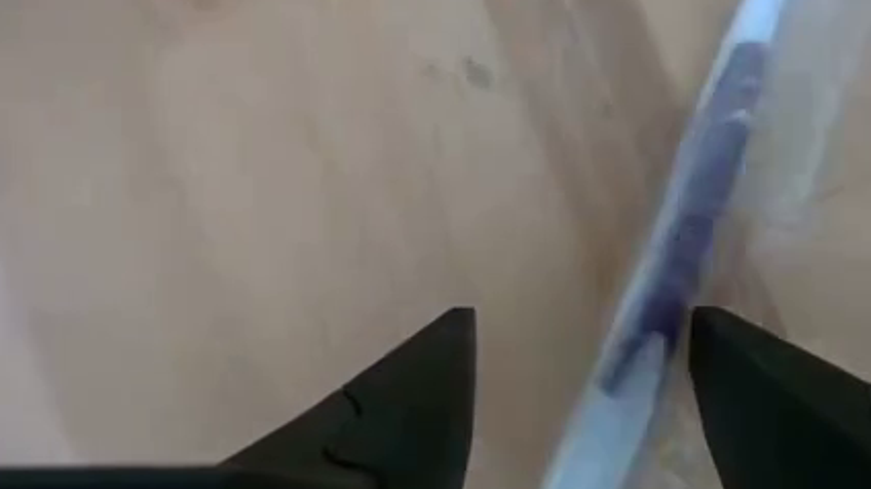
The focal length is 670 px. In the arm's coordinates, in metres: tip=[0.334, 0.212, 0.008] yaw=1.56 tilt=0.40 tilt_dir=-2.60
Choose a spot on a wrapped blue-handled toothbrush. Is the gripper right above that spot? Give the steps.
Wrapped blue-handled toothbrush: pixel (693, 237)
Spot straight below the gripper: (589, 321)
Error right in the picture ≈ 0.018 m
Error up in the picture ≈ 0.015 m
Picture right, in the arm's axes = (cos(yaw), sin(yaw)) = (cos(1.56), sin(1.56)) = (0.011, 1.000)
Picture up, in the arm's axes = (-sin(yaw), cos(yaw)) = (-1.000, 0.011)
Move = error right × picture right + error up × picture up = 0.018 × (0.011, 1.000) + 0.015 × (-1.000, 0.011) = (-0.015, 0.018) m
New position = tip + move = (0.334, 0.212) + (-0.015, 0.018) = (0.319, 0.230) m
Distance to move = √((-0.015)² + 0.018²) = 0.023 m
Lined up (within 0.02 m)? 0.023 ≥ 0.02, so no
